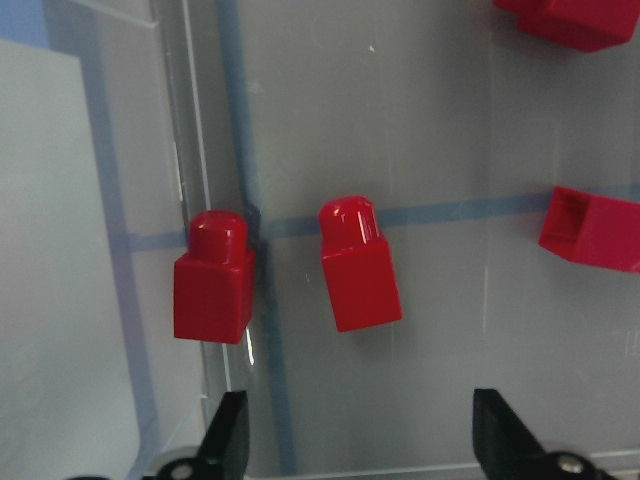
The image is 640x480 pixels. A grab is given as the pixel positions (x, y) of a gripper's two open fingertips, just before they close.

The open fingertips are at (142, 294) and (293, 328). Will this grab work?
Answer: Yes

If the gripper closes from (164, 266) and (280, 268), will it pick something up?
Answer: Yes

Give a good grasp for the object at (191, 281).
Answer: [[167, 261], [275, 269]]

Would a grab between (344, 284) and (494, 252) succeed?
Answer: No

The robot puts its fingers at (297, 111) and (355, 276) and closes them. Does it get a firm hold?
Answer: No

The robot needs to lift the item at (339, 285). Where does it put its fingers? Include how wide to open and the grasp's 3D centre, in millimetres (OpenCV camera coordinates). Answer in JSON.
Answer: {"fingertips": [[301, 262], [406, 240]], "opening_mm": 53, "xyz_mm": [15, 5, 231]}

